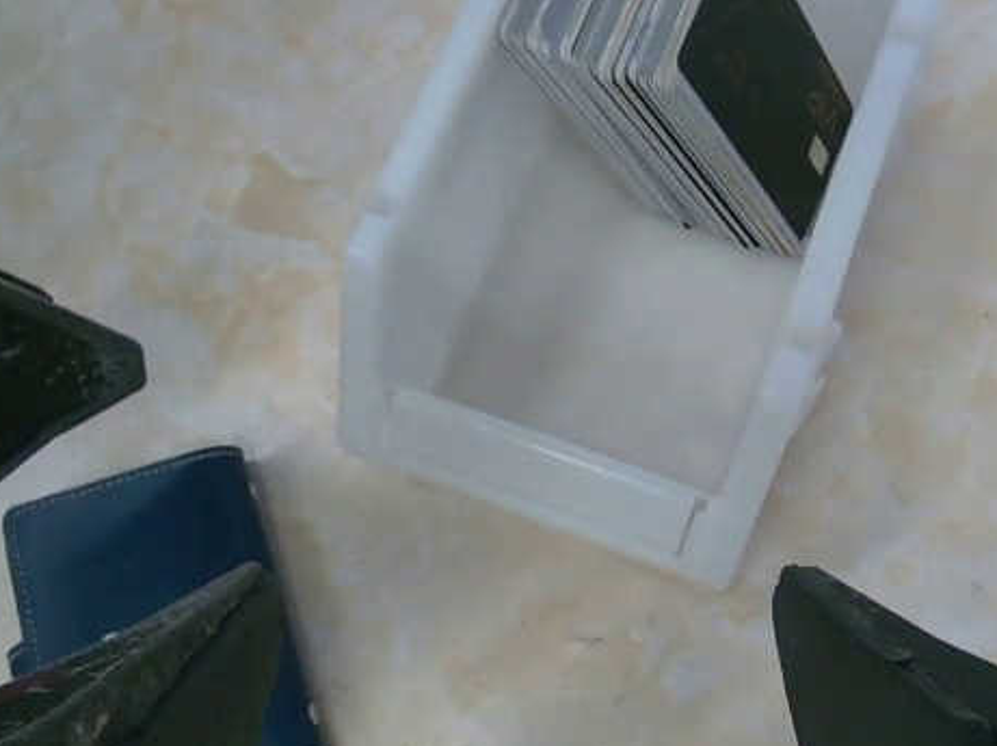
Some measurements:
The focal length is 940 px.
Horizontal direction for moving the card holder near (126, 543) to the white tray near (585, 351)? (left/right) Answer: right
Moving the white tray near (585, 351) toward the card holder near (126, 543): up or down, as seen in the picture? Answer: down
Determine whether a 7.3 centimeters forward translation of the gripper leaves the fingertips short of the point level with the white tray near (585, 351). Answer yes or no. Answer: yes
